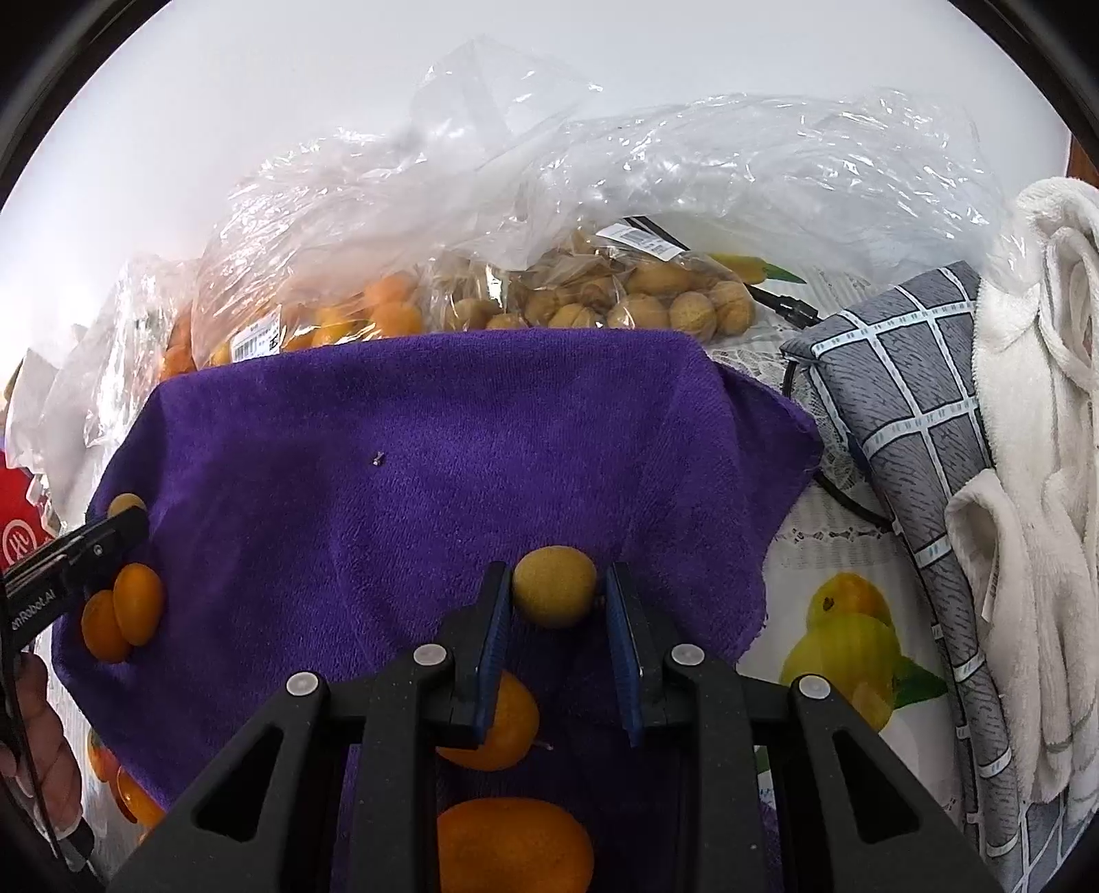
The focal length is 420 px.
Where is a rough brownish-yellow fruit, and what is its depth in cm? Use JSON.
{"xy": [555, 578], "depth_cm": 10.9}
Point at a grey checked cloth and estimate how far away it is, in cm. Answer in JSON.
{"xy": [887, 364], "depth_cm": 12.2}
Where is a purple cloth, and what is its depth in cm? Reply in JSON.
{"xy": [295, 553], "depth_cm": 14.6}
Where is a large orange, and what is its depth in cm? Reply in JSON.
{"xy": [513, 730], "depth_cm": 8.8}
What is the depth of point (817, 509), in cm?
13.9
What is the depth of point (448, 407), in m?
0.165
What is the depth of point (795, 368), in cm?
16.7
